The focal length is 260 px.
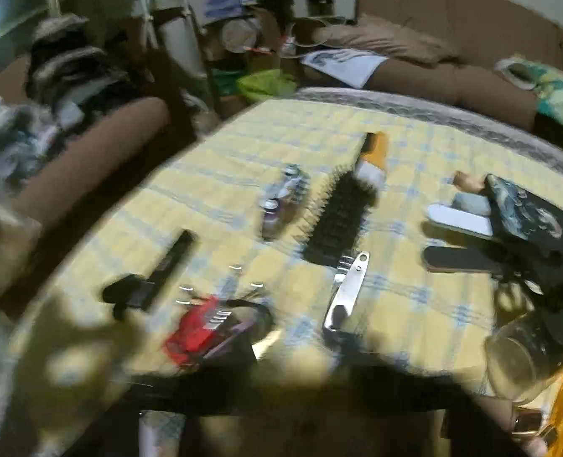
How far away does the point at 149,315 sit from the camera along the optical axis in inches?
6.11

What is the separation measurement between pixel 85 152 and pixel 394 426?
0.789 metres

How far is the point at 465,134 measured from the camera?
26.8cm

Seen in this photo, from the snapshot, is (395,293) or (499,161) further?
(499,161)

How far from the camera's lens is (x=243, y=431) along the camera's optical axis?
9.7 centimetres

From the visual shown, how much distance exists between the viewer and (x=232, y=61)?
1334mm

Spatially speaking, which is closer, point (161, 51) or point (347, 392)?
point (347, 392)

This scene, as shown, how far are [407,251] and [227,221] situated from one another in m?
0.139

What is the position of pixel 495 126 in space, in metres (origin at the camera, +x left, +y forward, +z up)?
(-0.357, 0.298, 0.180)

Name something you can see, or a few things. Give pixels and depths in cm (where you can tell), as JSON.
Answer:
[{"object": "metal nail clipper", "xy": [346, 292], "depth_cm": 14.1}, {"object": "glass jar", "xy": [526, 352]}, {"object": "dark phone case", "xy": [539, 223]}]

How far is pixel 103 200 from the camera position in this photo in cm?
59.2

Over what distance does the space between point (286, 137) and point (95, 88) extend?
0.729 m

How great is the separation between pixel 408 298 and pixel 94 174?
734mm

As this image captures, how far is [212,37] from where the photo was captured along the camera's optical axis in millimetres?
1274

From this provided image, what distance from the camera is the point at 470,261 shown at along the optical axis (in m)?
0.140

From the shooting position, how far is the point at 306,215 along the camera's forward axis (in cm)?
19.8

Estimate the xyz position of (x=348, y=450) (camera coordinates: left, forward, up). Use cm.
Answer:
(-2.9, 8.3, -10.2)

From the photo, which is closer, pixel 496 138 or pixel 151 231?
pixel 151 231
